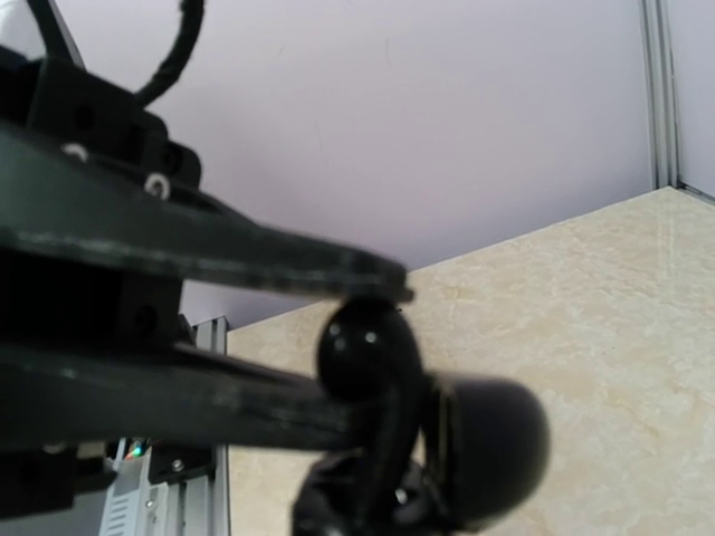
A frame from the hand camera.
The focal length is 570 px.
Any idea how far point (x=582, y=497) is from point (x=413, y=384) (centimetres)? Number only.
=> 39.7
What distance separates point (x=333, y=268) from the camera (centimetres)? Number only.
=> 7.0
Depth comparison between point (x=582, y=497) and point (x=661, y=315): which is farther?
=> point (x=661, y=315)
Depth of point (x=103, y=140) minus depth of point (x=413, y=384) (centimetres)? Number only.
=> 5.3
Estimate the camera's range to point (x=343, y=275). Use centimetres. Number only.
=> 7.0
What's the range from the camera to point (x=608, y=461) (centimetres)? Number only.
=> 41.8
